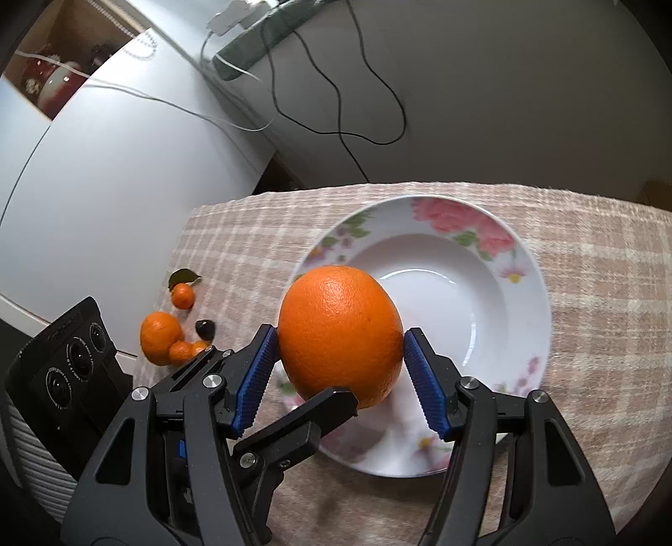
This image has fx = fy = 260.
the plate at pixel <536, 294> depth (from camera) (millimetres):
106
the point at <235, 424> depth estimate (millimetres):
60
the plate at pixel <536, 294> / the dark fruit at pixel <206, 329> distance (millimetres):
305
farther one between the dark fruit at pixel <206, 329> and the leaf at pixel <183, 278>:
leaf
